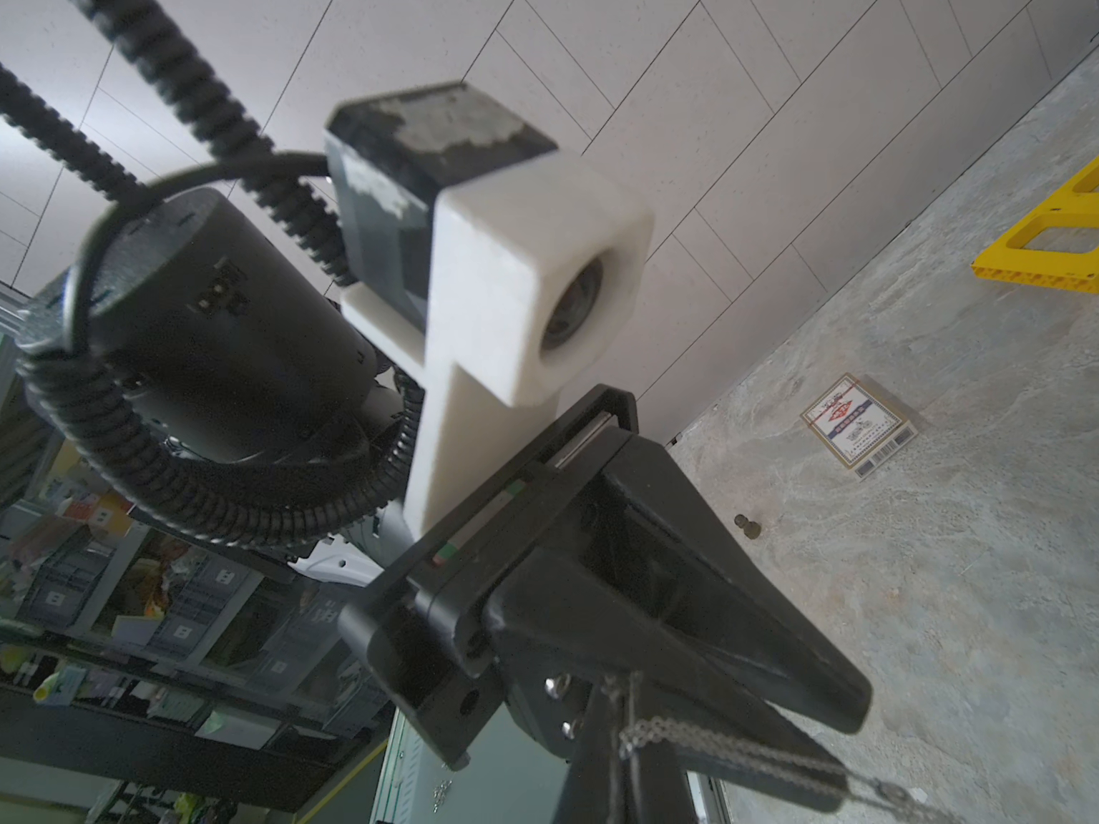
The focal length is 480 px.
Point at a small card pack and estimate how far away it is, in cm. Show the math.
Position in the image: (858, 427)
Edges: (828, 388), (892, 456)
Span in the image = √((892 - 828)² + (456 - 388)²) = 93 px
True span ≈ 8.6 cm
Distance from the camera = focal length × true span / span in the image = 480 × 8.6 / 93 = 44.4 cm
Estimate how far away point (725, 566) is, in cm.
12.3
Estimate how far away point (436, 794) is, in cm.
63.6
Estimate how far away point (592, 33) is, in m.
0.50
